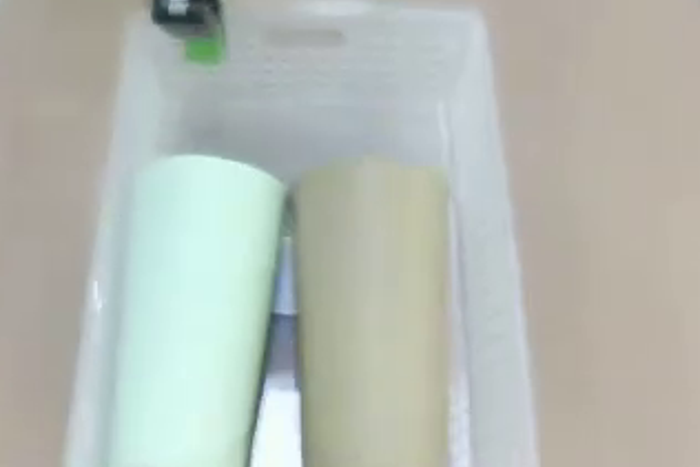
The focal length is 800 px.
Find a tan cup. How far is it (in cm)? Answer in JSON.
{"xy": [373, 215], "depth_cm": 37.8}
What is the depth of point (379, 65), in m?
0.496
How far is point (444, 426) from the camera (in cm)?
37.1
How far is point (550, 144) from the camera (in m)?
0.515
